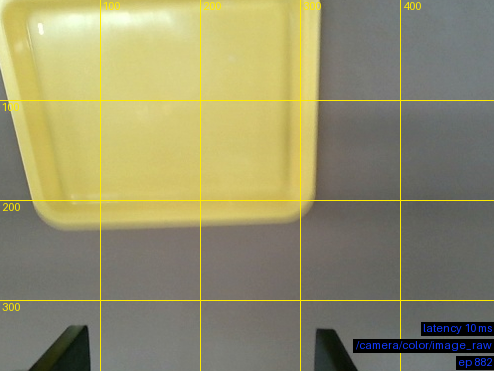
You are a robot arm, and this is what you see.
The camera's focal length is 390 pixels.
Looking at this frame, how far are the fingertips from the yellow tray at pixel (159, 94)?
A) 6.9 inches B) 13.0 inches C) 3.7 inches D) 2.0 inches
B)
